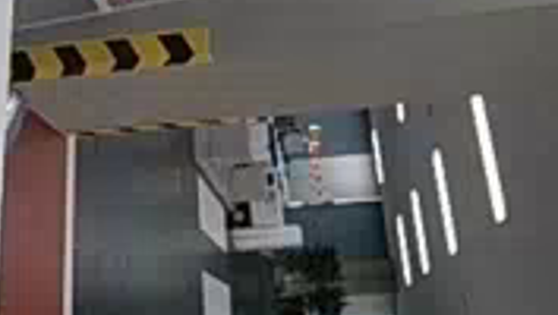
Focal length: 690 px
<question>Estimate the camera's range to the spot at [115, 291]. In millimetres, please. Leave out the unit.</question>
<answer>3785</answer>
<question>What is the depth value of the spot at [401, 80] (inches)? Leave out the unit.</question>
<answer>105.0</answer>
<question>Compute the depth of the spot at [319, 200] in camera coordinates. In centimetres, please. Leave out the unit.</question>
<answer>1418.9</answer>
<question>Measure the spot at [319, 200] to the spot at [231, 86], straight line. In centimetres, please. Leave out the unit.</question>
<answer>1170.9</answer>
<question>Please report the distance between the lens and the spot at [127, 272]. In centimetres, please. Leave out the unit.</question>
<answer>406.1</answer>
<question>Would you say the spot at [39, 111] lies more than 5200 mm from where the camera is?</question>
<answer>No</answer>
